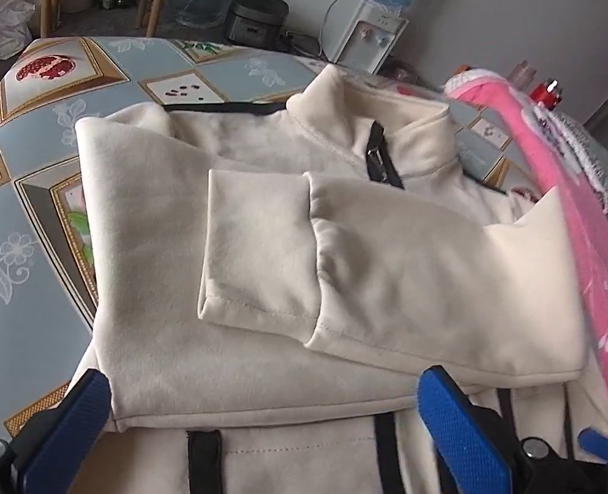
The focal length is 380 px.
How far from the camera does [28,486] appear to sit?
0.051 metres

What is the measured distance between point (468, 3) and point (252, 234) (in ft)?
6.770

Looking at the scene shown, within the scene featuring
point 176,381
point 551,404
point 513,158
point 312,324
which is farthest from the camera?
point 513,158

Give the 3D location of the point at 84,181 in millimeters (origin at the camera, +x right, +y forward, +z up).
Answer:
(-133, 200, 42)

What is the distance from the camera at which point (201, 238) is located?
218 millimetres

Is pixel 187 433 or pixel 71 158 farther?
pixel 71 158

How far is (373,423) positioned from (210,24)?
5.552 ft

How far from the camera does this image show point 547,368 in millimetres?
274

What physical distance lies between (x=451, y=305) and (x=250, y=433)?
183 millimetres

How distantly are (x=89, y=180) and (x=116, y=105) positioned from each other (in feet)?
0.374

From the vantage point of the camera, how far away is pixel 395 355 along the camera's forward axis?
0.746 feet

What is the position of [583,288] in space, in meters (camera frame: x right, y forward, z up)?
(0.401, 0.426, -0.050)

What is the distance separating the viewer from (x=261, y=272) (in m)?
0.217

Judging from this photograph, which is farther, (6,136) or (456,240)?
(456,240)

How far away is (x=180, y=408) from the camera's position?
156mm

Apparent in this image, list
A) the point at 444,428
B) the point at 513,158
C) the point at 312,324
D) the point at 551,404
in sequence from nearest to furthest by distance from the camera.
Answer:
the point at 444,428, the point at 312,324, the point at 551,404, the point at 513,158

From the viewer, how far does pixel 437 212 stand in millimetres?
324

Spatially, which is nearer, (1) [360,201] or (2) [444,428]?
(2) [444,428]

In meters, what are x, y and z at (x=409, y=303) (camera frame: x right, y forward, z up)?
(0.076, 0.260, -0.040)

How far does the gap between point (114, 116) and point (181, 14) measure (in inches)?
58.56

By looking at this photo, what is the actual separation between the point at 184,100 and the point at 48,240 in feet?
0.604

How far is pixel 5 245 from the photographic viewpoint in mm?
173

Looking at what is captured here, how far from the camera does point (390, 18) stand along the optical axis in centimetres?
148.1
